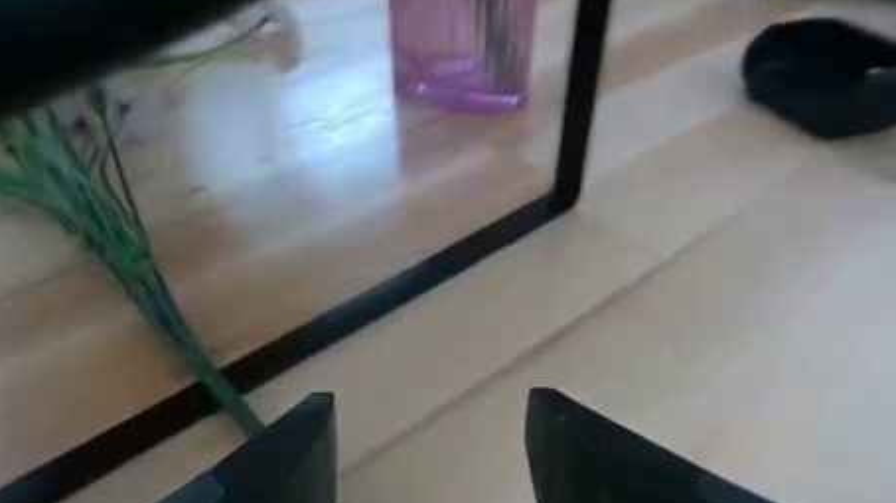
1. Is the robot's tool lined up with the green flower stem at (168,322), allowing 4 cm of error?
No
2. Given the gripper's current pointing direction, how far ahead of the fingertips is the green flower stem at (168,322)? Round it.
7 cm
